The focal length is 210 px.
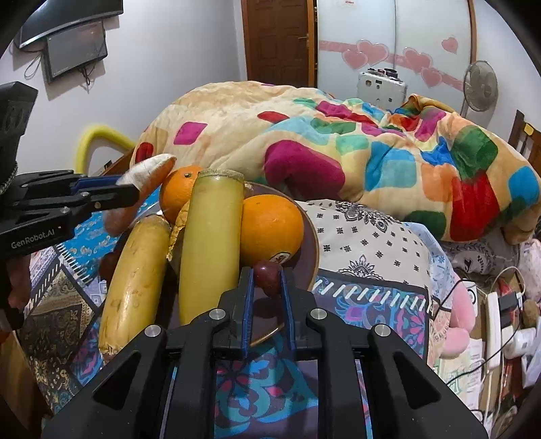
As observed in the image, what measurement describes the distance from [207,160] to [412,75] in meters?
1.86

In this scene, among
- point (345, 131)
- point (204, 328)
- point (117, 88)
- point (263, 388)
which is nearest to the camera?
point (204, 328)

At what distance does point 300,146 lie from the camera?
35.3 cm

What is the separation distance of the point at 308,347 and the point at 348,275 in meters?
0.12

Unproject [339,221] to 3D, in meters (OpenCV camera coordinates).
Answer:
(0.074, -0.003, 0.197)

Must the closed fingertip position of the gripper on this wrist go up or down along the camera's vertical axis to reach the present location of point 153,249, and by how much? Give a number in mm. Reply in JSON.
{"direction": "up", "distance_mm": 20}

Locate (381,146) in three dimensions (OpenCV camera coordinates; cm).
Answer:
(25.8, -17.1, 38.7)

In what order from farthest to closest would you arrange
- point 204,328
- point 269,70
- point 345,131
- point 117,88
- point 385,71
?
point 269,70, point 385,71, point 117,88, point 345,131, point 204,328

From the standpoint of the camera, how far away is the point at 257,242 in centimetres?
14.2

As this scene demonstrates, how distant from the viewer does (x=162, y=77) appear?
3.887ft

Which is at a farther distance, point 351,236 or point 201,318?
point 351,236

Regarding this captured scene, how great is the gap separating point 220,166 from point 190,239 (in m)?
0.33

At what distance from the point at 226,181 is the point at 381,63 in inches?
76.57

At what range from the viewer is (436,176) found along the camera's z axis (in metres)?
0.32

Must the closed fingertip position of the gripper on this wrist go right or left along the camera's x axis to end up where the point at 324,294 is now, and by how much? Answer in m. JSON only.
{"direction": "right", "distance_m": 0.046}

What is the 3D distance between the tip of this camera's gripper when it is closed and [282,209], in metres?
0.05

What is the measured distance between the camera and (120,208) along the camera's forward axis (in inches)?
5.68

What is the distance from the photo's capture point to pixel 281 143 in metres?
0.36

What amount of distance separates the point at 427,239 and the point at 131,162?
857 millimetres

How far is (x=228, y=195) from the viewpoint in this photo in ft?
0.42

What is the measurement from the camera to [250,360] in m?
0.12

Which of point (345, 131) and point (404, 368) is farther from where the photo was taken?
point (345, 131)

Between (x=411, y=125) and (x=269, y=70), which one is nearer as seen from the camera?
(x=411, y=125)

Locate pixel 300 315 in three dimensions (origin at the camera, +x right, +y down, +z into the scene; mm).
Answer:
(14, 36, 77)

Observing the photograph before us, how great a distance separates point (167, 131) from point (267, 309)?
63.5cm

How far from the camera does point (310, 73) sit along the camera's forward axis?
1.45 meters

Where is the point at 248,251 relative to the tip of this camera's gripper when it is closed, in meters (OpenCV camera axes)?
(-0.012, -0.018, 0.016)
